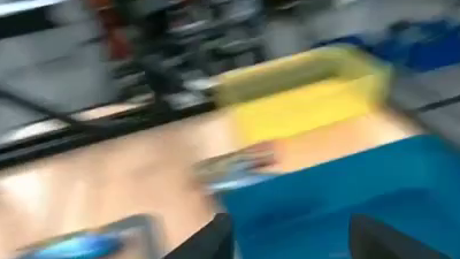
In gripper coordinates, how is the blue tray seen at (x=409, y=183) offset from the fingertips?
right: 17.7cm, down: 12.8cm, forward: 32.5cm
